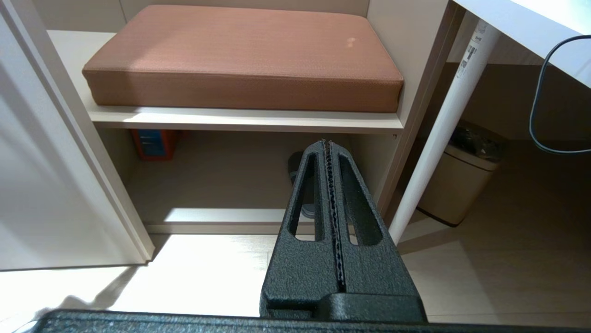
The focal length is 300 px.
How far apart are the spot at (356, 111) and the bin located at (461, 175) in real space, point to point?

41.1 cm

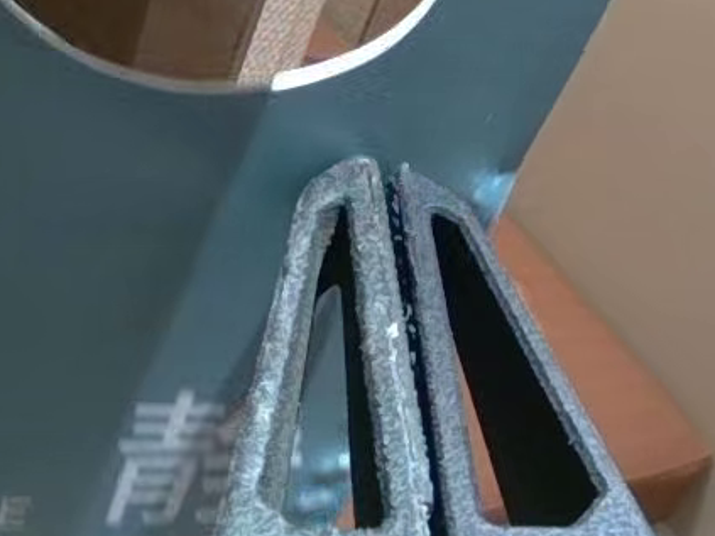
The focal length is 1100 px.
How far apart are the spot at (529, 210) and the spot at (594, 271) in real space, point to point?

9.2 cm

